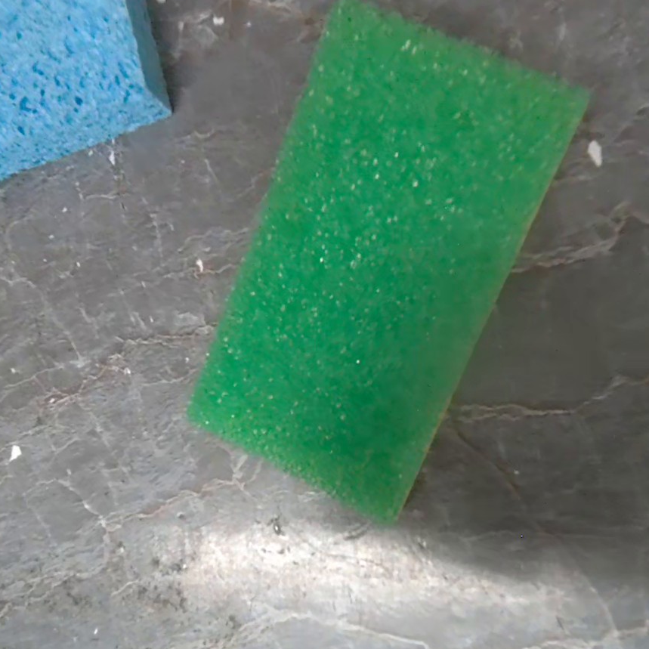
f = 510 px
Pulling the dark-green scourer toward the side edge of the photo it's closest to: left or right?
Right
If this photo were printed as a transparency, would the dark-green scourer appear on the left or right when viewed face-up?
Right
